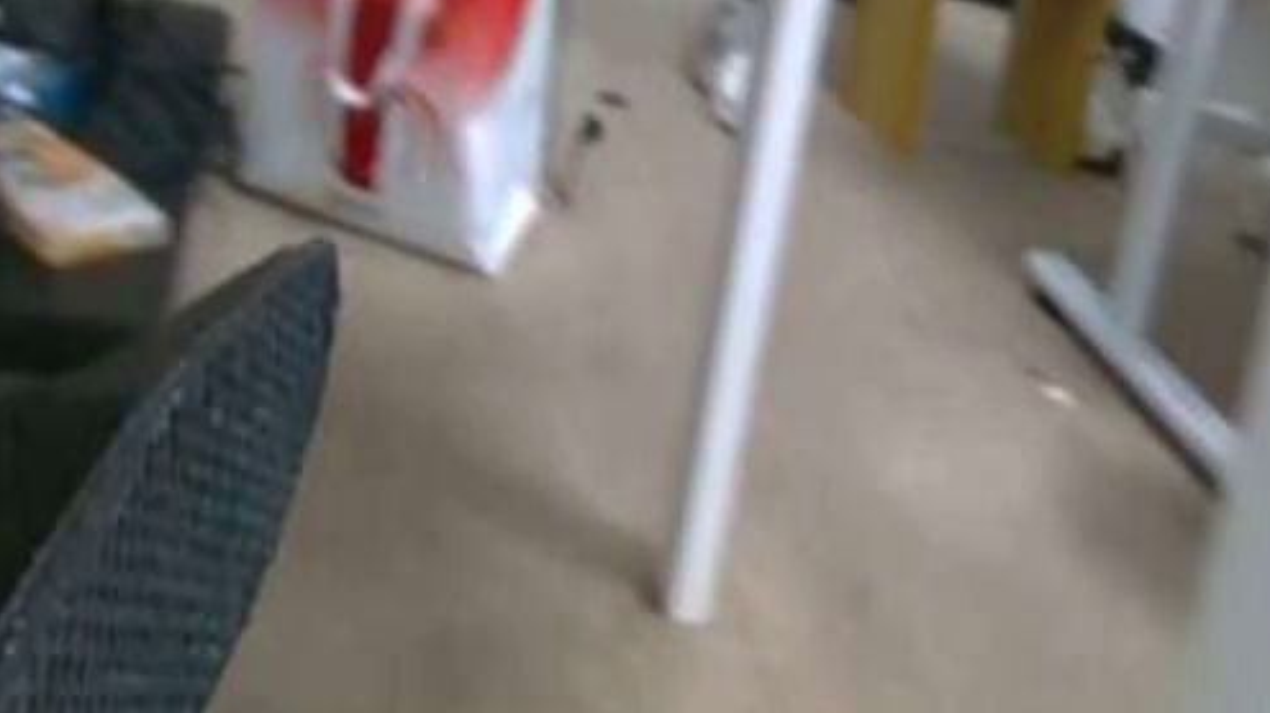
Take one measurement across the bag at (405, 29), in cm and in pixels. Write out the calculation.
Real span ≈ 30.5 cm
Edges: (254, 13), (553, 45)
Span in pixels = sqrt((553 - 254)^2 + (45 - 13)^2) = 301 px
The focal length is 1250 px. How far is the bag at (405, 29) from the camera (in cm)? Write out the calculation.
Distance = focal length * real span / span in pixels = 1250 * 30.5 / 301 = 126.7 cm
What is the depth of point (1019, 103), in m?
2.285
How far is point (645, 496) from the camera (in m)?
1.042
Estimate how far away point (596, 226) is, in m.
1.480
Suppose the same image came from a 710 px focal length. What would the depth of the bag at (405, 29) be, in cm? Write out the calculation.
Distance = focal length * real span / span in pixels = 710 * 30.5 / 301 = 71.9 cm
